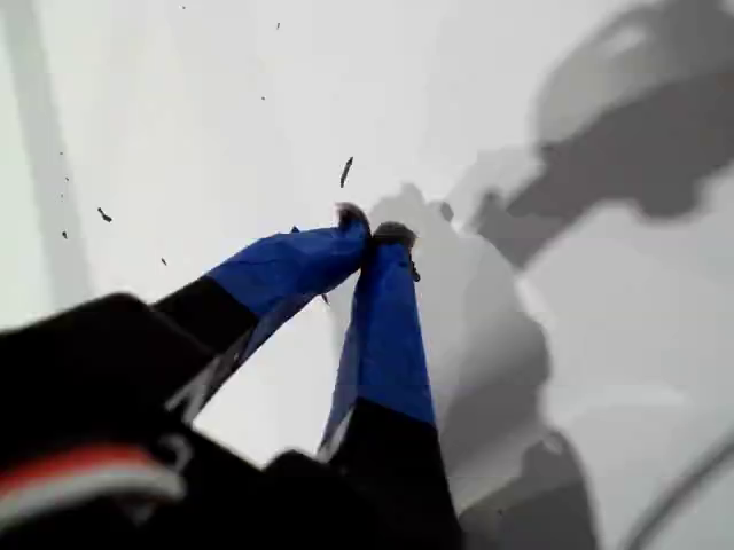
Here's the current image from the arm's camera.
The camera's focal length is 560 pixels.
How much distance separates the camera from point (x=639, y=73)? 163 millimeters
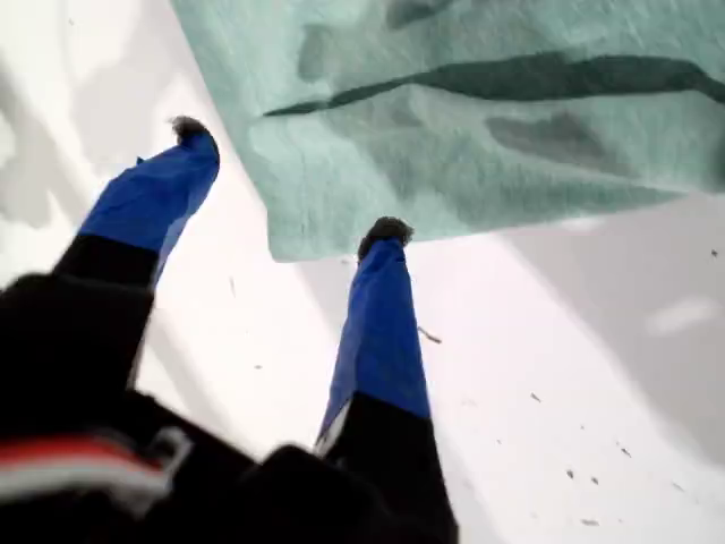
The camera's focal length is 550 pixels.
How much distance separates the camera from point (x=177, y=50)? 221 millimeters
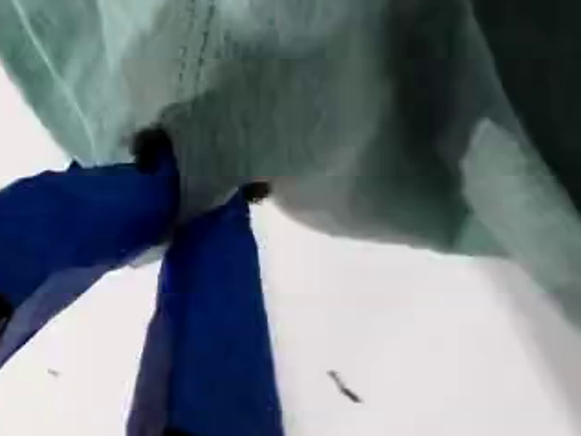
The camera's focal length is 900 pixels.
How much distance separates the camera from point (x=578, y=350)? 215 millimeters
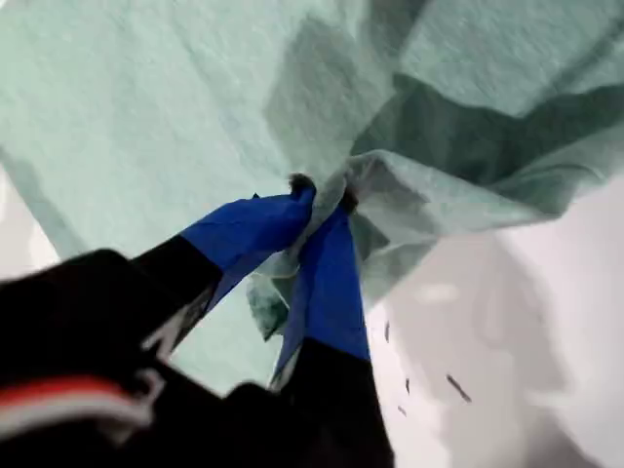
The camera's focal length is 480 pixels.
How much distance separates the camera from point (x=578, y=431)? 224 millimeters
